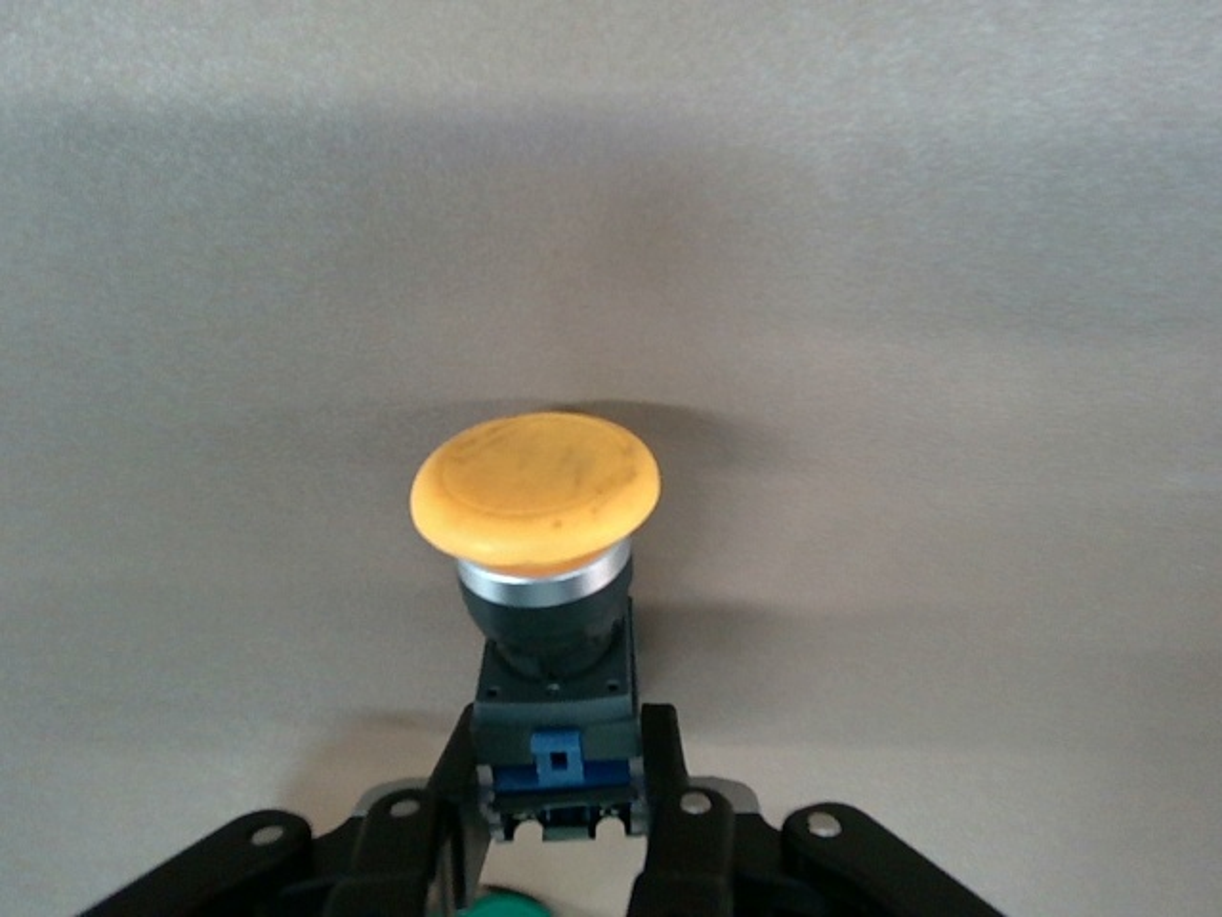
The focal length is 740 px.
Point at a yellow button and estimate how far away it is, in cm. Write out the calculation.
Pixel: (527, 495)
Endpoints: (411, 493), (657, 493)
Size in the image = 657 - 411 = 246 px
Real size ≈ 3.9 cm
Depth = focal length * real size / size in the image = 740 * 3.9 / 246 = 11.7 cm
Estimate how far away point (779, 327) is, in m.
0.133
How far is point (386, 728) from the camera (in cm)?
17.6
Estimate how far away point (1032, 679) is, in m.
0.162
